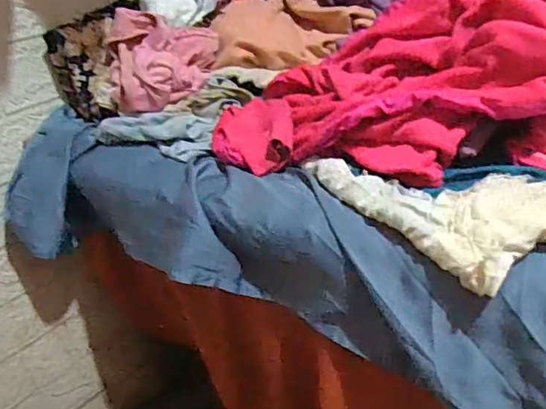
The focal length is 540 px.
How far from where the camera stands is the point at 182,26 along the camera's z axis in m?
0.749

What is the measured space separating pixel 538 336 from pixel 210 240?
0.289 meters

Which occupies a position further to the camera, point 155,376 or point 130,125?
point 155,376

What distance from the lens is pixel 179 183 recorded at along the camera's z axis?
21.42 inches

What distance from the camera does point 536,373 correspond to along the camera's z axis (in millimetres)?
384

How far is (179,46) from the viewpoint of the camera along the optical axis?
2.399 feet

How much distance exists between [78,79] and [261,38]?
0.242 m

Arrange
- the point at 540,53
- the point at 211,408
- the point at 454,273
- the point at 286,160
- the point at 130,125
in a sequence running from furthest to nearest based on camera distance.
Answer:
the point at 211,408
the point at 130,125
the point at 286,160
the point at 540,53
the point at 454,273

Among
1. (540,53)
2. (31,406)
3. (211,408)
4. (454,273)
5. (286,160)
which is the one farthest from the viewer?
(211,408)

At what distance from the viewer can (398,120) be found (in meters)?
0.489

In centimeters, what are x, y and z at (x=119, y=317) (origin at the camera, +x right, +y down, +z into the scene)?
(-24.2, 18.0, 84.8)

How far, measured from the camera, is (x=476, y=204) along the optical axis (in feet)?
1.360

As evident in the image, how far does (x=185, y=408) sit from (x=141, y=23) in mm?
592

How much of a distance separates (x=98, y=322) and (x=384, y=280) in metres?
0.546

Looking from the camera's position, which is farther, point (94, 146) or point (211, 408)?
point (211, 408)

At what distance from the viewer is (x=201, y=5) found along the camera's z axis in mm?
763

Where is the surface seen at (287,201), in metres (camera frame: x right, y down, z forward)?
(0.014, -0.002, 0.491)

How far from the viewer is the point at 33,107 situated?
0.687 m

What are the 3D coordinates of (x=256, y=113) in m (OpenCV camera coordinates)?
(-0.017, -0.096, 0.579)

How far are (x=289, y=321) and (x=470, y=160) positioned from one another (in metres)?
0.231

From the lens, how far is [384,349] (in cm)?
47.1

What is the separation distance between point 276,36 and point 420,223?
42.1 centimetres

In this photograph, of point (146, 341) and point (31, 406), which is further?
point (146, 341)
